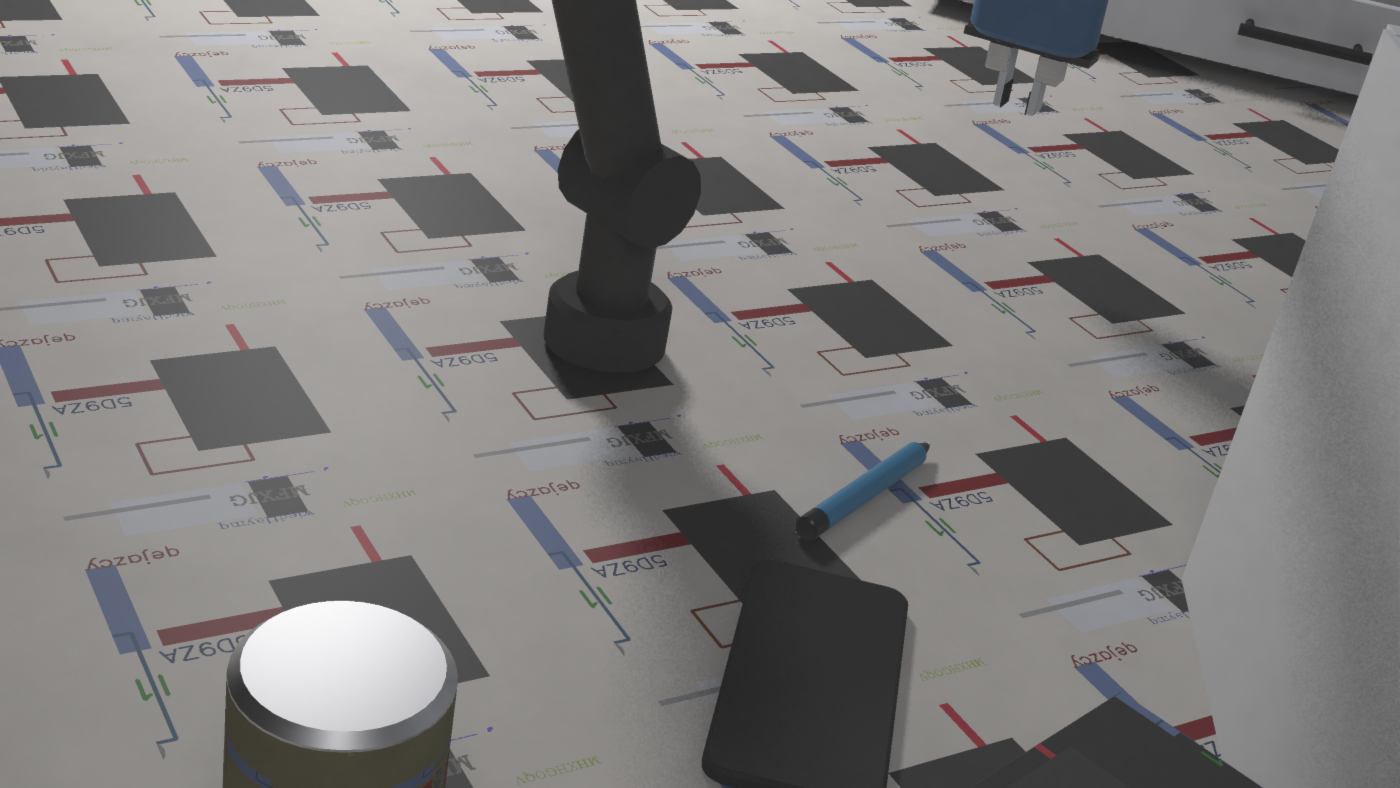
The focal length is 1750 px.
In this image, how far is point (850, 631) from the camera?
80.1 cm

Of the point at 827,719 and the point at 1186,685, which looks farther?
the point at 1186,685

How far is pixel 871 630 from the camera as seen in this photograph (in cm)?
80.4

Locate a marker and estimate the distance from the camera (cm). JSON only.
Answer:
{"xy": [860, 491], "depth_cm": 90.0}

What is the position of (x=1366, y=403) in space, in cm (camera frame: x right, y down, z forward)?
(26.2, 0.4, 68.8)

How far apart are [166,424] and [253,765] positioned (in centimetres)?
35.7

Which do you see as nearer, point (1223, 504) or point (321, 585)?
point (321, 585)

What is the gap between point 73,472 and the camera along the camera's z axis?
0.824 metres

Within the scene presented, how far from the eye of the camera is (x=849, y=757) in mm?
725

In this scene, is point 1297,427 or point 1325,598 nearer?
point 1325,598

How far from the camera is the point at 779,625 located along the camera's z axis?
31.35 inches

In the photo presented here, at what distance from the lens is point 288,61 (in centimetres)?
132.3

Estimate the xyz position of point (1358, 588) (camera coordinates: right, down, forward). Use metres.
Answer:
(0.247, 0.073, 0.658)

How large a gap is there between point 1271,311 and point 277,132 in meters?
0.699

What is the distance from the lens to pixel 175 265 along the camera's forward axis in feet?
3.333

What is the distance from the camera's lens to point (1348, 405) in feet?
2.320

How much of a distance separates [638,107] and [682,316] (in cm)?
18.6

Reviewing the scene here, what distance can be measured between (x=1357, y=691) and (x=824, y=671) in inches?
9.00
